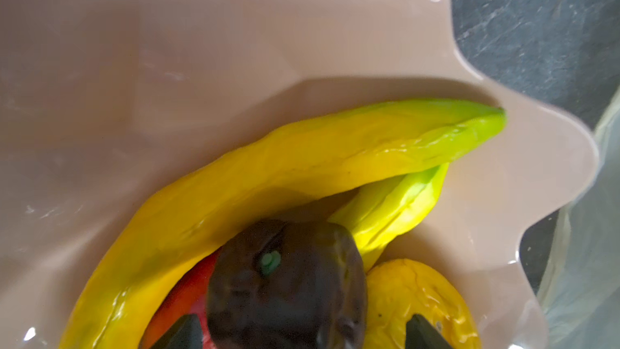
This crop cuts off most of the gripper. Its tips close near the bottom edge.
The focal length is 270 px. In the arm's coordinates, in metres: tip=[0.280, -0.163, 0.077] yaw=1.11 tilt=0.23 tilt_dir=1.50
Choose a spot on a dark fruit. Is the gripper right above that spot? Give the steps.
Dark fruit: pixel (285, 299)
Going straight down, the gripper lands at: (297, 334)
Error right in the picture ≈ -0.004 m
Error up in the picture ≈ 0.018 m
Picture right, in the arm's axes = (cos(yaw), sin(yaw)) = (cos(1.11), sin(1.11)) = (0.445, 0.896)
Picture up, in the arm's axes = (-sin(yaw), cos(yaw)) = (-0.896, 0.445)
Move = error right · picture right + error up · picture up = -0.004 · (0.445, 0.896) + 0.018 · (-0.896, 0.445) = (-0.018, 0.004) m
New position = tip + move = (0.280, -0.163) + (-0.018, 0.004) = (0.262, -0.159) m
Length of the move = √((-0.018)² + 0.004²) = 0.018 m
Lined up (within 0.02 m)? 0.018 < 0.02, so yes
